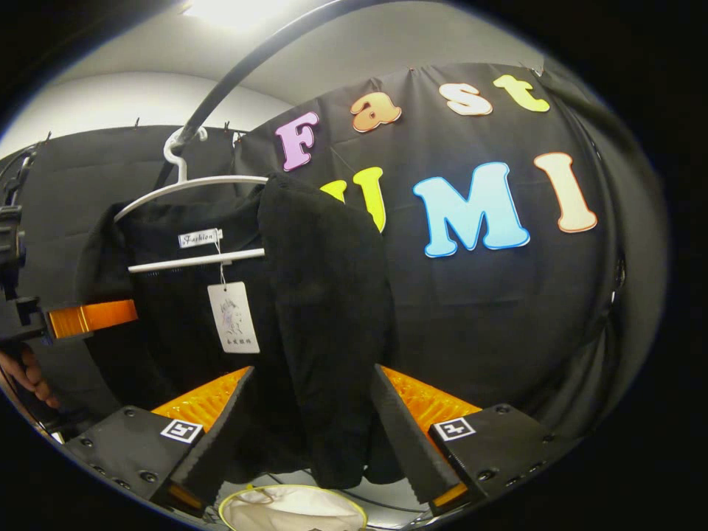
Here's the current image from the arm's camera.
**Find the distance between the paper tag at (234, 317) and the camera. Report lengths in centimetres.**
22.1 centimetres

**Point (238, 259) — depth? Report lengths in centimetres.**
21.7 centimetres

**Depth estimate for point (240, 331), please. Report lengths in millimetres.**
222 millimetres

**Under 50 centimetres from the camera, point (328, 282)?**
yes

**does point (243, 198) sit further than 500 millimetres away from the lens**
no

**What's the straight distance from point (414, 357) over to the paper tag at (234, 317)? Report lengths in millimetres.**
768 millimetres

